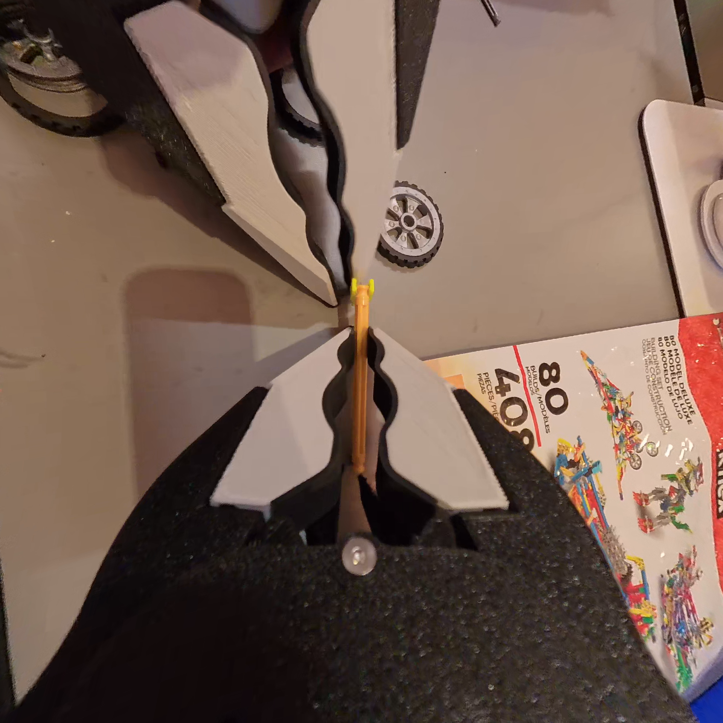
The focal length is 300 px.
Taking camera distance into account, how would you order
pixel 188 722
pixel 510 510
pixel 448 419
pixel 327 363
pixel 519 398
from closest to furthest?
pixel 188 722 < pixel 510 510 < pixel 448 419 < pixel 327 363 < pixel 519 398

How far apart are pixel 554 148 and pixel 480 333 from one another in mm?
153

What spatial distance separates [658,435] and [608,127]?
236mm

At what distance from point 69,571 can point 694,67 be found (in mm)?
583

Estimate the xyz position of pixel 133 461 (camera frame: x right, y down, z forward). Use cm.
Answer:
(-9.1, 4.0, 12.1)

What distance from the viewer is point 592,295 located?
21.5 cm

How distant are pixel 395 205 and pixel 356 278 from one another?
0.059m

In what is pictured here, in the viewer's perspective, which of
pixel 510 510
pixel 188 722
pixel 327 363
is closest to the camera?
pixel 188 722

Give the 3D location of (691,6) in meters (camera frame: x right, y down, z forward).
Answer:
(0.316, -0.340, 0.291)

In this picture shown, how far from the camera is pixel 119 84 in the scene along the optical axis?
0.073m

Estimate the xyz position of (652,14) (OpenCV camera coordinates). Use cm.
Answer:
(25.7, -30.7, 26.8)

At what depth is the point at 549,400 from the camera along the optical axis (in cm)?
18.1

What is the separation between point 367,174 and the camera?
104 millimetres

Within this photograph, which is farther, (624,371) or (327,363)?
(624,371)

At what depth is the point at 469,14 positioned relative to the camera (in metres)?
0.199

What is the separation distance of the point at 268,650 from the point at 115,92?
119 millimetres

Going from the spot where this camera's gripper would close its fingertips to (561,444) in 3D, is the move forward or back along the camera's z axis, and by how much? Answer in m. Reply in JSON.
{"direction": "forward", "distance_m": 0.028}

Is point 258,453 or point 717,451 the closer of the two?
point 258,453

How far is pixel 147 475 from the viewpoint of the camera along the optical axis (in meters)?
0.122

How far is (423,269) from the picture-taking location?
17.2 centimetres

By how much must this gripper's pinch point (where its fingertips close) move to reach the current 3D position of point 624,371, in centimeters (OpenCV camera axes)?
(18.2, 2.2, 5.8)

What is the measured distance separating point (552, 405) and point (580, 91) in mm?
240

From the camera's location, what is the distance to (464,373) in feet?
0.531

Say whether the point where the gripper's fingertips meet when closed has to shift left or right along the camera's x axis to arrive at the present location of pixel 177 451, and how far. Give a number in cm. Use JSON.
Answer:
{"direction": "left", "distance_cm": 7.7}

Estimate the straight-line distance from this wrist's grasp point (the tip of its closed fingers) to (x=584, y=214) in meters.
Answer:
0.196

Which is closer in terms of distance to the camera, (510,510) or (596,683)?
(596,683)

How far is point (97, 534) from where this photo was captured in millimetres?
115
